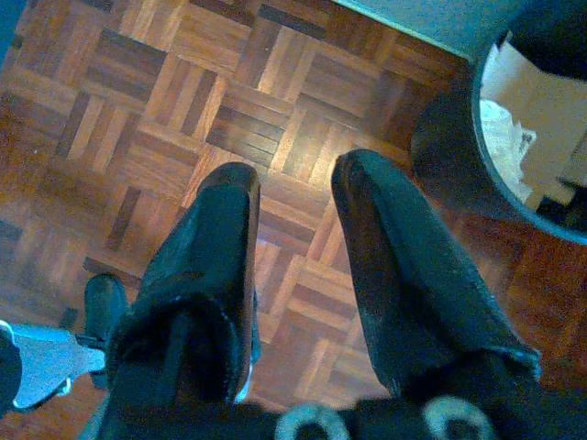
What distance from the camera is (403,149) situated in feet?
2.236

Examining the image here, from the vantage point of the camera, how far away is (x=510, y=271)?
27.46 inches

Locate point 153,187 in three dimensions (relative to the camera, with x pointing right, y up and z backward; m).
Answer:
(-0.257, 0.052, -0.682)

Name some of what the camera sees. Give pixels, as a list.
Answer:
- bin [447,137]

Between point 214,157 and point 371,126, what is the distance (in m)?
0.294

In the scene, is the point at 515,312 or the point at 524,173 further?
the point at 515,312

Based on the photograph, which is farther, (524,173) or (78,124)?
(78,124)

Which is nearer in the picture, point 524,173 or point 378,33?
point 524,173

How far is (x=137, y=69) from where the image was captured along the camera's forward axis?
2.226 ft

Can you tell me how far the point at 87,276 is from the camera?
27.26 inches

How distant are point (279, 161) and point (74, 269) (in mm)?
433

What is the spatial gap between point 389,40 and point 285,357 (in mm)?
615

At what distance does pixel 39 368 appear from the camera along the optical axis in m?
0.396

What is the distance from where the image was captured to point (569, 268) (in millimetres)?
693

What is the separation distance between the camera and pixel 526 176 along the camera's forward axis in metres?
0.551

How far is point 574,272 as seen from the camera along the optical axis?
0.693m

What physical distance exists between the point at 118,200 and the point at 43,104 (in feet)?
0.740

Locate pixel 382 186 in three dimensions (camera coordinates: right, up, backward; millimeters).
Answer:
(17, 6, -72)
